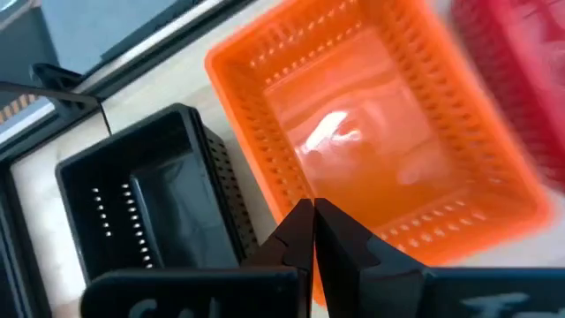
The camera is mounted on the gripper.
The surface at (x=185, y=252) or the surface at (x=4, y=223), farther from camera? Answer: the surface at (x=4, y=223)
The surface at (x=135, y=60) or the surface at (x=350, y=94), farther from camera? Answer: the surface at (x=135, y=60)
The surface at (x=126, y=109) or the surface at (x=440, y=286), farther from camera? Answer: the surface at (x=126, y=109)
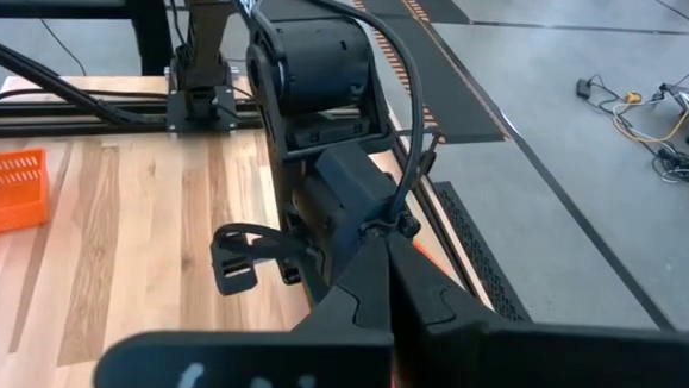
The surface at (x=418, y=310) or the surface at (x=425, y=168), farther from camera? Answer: the surface at (x=425, y=168)
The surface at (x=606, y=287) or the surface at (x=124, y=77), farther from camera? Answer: the surface at (x=606, y=287)
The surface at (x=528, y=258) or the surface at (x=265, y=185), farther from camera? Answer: the surface at (x=528, y=258)
